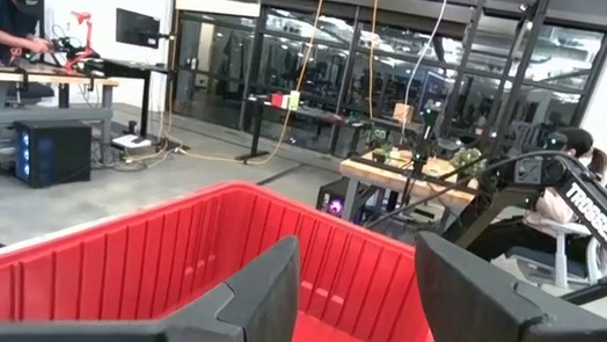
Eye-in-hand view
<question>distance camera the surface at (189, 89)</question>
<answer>5757 mm</answer>
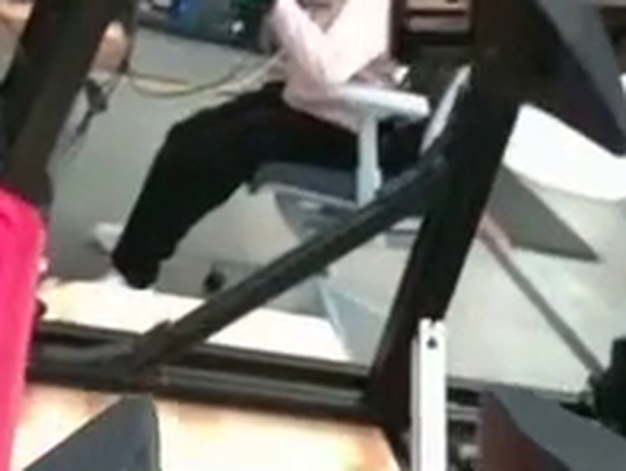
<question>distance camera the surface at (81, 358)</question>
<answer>808 mm</answer>
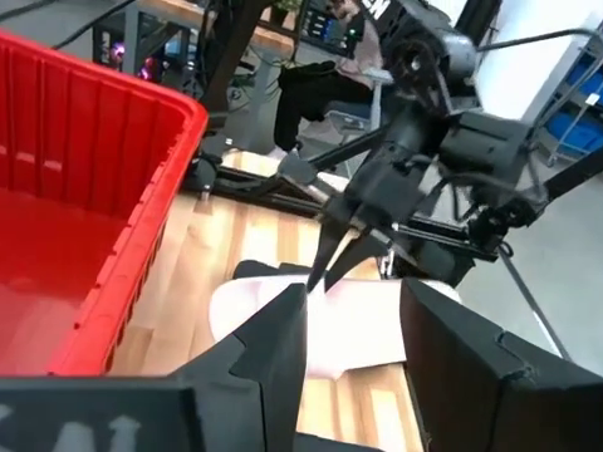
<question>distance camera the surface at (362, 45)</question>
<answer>1898 mm</answer>
